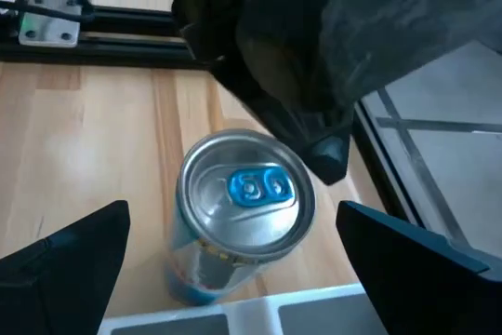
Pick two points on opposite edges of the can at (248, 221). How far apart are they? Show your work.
Real span ≈ 4.8 cm
Endpoints: (174, 210), (307, 231)
Apparent span = sqrt((307 - 174)^2 + (231 - 210)^2) = 135 px
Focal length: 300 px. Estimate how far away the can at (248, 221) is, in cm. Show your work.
Distance from the camera = focal length * real span / apparent span = 300 * 4.8 / 135 = 10.7 cm
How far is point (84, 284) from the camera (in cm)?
7.6
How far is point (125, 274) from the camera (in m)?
0.21
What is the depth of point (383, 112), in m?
1.65
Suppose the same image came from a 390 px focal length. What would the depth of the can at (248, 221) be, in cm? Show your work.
Distance from the camera = focal length * real span / apparent span = 390 * 4.8 / 135 = 13.9 cm
